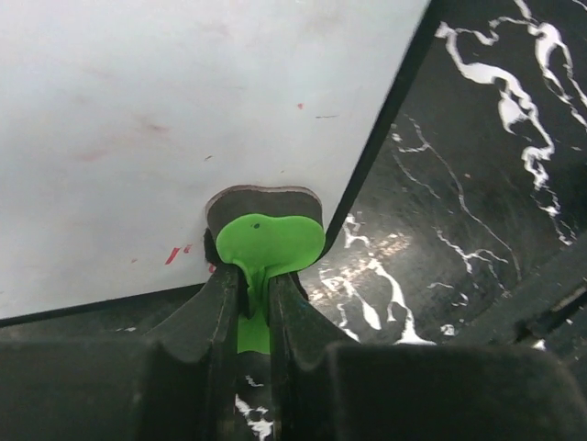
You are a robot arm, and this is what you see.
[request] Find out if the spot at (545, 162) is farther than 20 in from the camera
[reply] No.
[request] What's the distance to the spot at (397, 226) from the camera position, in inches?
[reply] 8.6 in.
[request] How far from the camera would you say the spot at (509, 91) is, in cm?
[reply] 23.5 cm.
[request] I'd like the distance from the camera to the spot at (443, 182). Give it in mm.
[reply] 224 mm.
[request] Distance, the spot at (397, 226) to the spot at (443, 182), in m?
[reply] 0.036 m.
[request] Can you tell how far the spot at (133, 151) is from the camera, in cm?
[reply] 10.0 cm.
